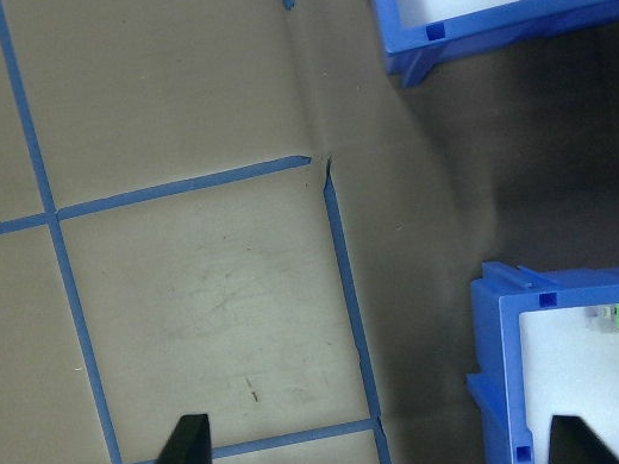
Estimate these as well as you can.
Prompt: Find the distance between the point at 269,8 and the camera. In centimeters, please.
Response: Looks like 45.6 centimeters.

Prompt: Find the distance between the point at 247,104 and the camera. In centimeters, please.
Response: Looks like 46.4 centimeters.

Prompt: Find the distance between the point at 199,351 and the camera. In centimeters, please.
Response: Looks like 48.6 centimeters.

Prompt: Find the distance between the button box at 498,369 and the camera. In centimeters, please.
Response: Looks like 34.9 centimeters.

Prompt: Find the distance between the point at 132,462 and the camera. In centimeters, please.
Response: Looks like 49.9 centimeters.

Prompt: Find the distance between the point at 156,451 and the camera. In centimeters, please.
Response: Looks like 49.7 centimeters.

